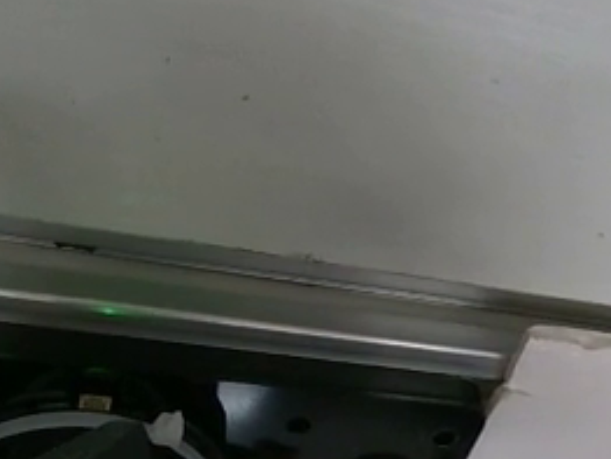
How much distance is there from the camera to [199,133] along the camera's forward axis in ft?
0.63

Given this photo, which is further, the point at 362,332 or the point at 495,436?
the point at 495,436

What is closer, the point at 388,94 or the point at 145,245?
the point at 388,94

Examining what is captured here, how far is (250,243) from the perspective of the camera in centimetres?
21.1

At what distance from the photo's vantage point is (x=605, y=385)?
0.24 m

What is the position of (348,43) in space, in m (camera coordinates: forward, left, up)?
(0.180, -0.009, 0.035)

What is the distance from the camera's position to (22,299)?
218mm

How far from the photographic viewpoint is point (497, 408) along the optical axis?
0.797ft

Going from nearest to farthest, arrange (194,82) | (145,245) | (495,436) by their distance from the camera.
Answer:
1. (194,82)
2. (145,245)
3. (495,436)

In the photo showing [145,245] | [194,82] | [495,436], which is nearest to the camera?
[194,82]

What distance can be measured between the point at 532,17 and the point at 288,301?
89mm

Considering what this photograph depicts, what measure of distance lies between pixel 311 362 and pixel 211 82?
0.262 feet

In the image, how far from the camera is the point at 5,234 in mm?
210

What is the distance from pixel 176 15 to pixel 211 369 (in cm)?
9.0

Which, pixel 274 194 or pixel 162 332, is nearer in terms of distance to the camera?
pixel 274 194

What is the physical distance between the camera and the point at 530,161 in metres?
0.20

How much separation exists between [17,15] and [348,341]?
10.4 cm

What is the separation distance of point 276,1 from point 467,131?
4.8 centimetres

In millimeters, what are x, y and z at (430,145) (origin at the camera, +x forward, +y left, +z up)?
(195, -27, 17)

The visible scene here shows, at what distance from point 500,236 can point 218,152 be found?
0.07m

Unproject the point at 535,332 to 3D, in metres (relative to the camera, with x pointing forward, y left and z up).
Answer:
(0.228, -0.059, -0.026)

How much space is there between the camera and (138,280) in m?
0.22

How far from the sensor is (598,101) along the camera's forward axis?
18.9 centimetres
